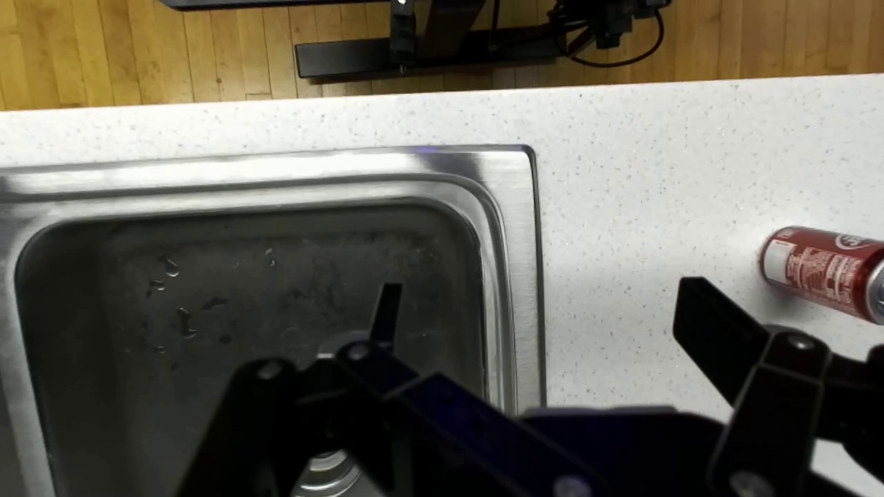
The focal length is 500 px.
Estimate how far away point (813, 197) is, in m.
0.428
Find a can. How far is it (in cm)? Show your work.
Location: (822, 270)
Edges: (819, 303), (832, 232)
Size in the image = √((832 - 819)² + (303 - 232)²) = 72 px
Real size ≈ 5.5 cm
Depth = focal length · real size / size in the image = 500 · 5.5 / 72 = 38.2 cm
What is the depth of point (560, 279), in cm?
41.9
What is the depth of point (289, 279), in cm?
52.4
